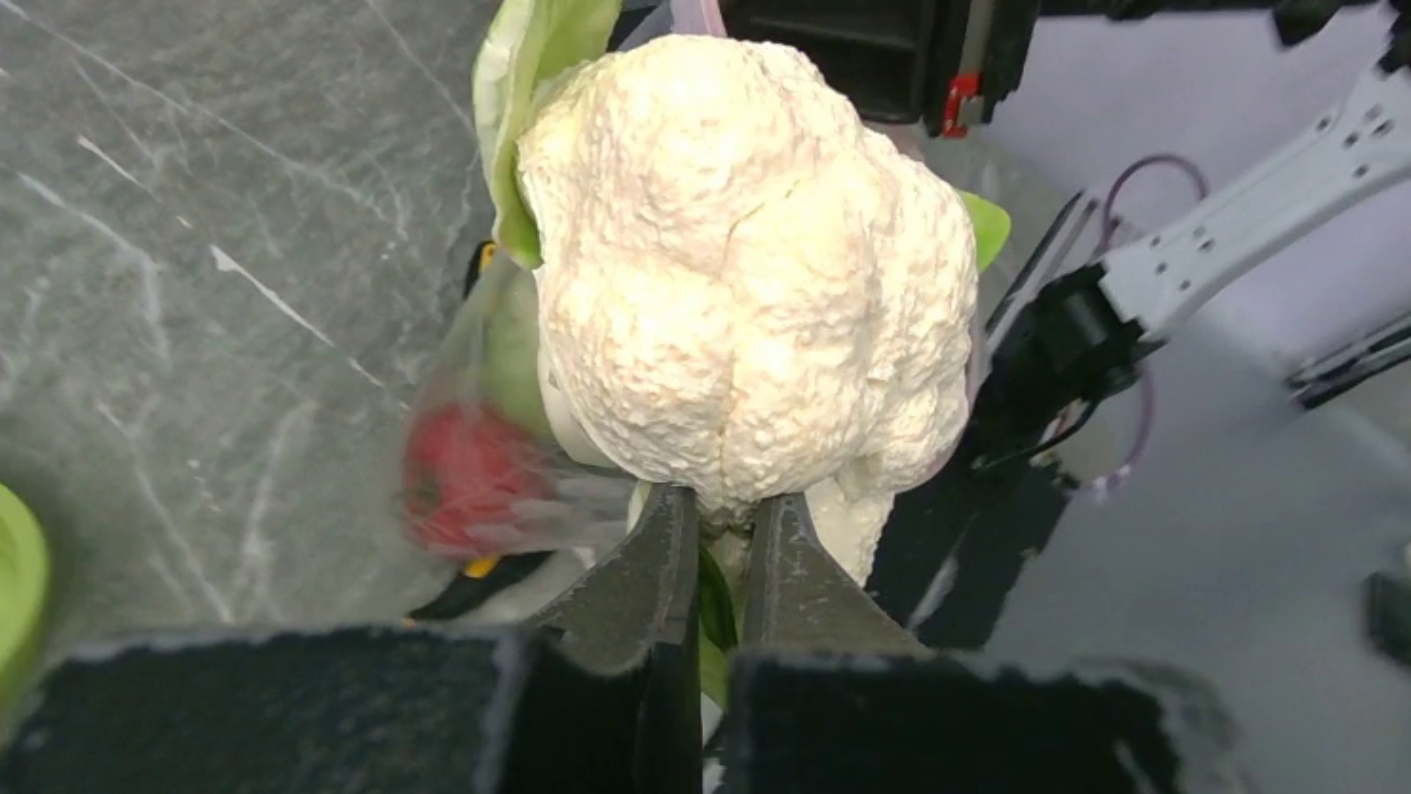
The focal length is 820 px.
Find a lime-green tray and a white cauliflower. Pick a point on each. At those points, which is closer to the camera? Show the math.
Lime-green tray: at (18, 538), depth ≈ 34.1 cm
White cauliflower: at (754, 272), depth ≈ 11.6 cm
Comparison: 11.6 < 34.1
Answer: white cauliflower
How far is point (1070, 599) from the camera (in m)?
0.61
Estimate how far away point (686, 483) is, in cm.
12.7
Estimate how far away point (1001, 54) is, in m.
0.21
